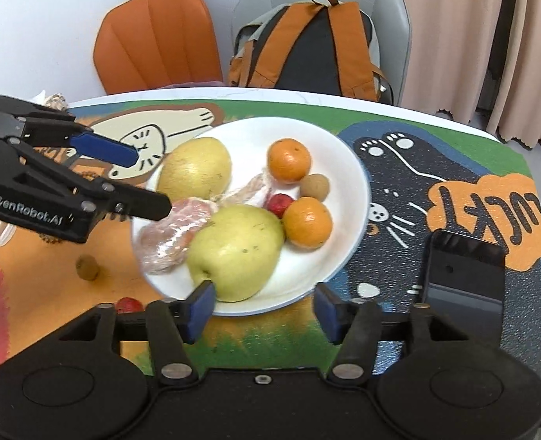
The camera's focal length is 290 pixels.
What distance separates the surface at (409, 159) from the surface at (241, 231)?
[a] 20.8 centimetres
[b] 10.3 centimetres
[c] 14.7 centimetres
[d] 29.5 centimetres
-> a
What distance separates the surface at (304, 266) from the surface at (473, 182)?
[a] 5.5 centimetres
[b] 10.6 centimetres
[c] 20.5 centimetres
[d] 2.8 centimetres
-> c
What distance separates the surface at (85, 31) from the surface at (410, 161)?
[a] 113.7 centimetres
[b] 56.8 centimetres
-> a
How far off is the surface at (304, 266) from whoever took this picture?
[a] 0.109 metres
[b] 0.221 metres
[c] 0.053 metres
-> b
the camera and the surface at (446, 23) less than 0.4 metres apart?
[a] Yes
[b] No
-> b
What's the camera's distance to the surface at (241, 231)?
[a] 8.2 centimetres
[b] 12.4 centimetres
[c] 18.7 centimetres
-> c
